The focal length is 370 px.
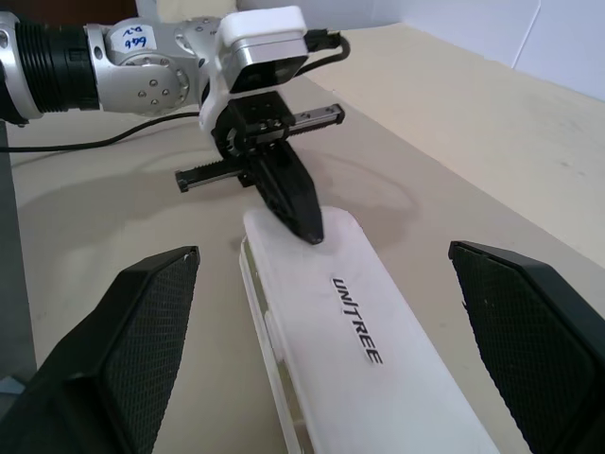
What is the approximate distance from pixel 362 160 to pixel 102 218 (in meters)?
0.26

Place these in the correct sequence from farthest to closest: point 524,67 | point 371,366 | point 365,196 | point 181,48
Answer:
point 524,67
point 365,196
point 181,48
point 371,366

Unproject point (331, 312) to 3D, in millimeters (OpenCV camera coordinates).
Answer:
(19, 47, 205)

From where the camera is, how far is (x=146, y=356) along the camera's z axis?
0.226 ft

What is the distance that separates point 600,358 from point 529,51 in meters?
0.76

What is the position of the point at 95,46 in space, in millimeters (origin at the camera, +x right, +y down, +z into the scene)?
(-130, -115, 236)

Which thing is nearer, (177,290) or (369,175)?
(177,290)

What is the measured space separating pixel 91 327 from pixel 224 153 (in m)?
0.20

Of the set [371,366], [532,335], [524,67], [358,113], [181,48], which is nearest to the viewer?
[532,335]

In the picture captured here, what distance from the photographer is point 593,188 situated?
0.39m

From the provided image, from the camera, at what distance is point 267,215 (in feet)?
0.84

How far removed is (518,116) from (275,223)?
0.45 meters

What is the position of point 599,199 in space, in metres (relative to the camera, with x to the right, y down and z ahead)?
(0.309, -0.028, 0.376)

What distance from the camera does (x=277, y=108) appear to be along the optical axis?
234 mm

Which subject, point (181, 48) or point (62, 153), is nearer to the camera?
point (181, 48)

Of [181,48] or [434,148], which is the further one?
[434,148]

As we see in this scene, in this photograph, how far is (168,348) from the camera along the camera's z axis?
0.08m

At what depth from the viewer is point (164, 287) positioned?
0.08m

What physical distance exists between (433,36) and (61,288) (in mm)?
811

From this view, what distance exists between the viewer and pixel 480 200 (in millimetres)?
360

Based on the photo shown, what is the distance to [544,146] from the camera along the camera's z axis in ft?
1.50

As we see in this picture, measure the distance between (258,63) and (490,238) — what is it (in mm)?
248

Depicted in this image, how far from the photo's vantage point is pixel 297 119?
0.799ft
